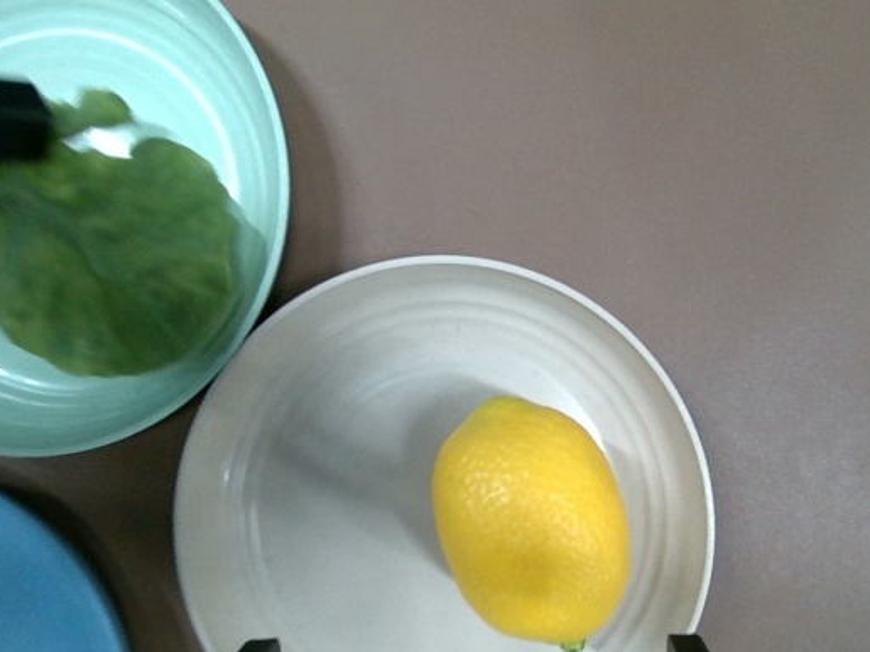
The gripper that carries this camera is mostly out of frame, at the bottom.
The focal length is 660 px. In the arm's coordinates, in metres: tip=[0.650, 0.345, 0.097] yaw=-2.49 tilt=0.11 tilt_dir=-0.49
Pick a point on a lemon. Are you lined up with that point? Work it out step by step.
Lemon: at (531, 522)
Where the gripper would land: (489, 598)
Offset right in the picture ~ 0.014 m
Offset up in the picture ~ 0.025 m
Picture right, in the arm's axes = (cos(yaw), sin(yaw)) = (cos(-2.49), sin(-2.49)) = (-0.795, -0.606)
Picture up, in the arm's axes = (-sin(yaw), cos(yaw)) = (0.606, -0.795)
Move = offset right * picture right + offset up * picture up = 0.014 * (-0.795, -0.606) + 0.025 * (0.606, -0.795) = (0.004, -0.028) m
New position = tip + move = (0.650, 0.345) + (0.004, -0.028) = (0.654, 0.317) m
Distance to move = sqrt(0.004**2 + (-0.028)**2) = 0.028 m
Lined up (within 0.02 m)? 0.028 >= 0.02, so no
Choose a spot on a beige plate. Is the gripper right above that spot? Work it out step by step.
Beige plate: at (331, 509)
Where the gripper would land: (489, 598)
Offset right in the picture ~ -0.067 m
Offset up in the picture ~ 0.020 m
Picture right, in the arm's axes = (cos(yaw), sin(yaw)) = (cos(-2.49), sin(-2.49)) = (-0.795, -0.606)
Picture up, in the arm's axes = (-sin(yaw), cos(yaw)) = (0.606, -0.795)
Move = offset right * picture right + offset up * picture up = -0.067 * (-0.795, -0.606) + 0.020 * (0.606, -0.795) = (0.065, 0.025) m
New position = tip + move = (0.650, 0.345) + (0.065, 0.025) = (0.715, 0.370) m
Distance to move = sqrt(0.065**2 + 0.025**2) = 0.070 m
Lined up (within 0.02 m)? 0.070 >= 0.02, so no
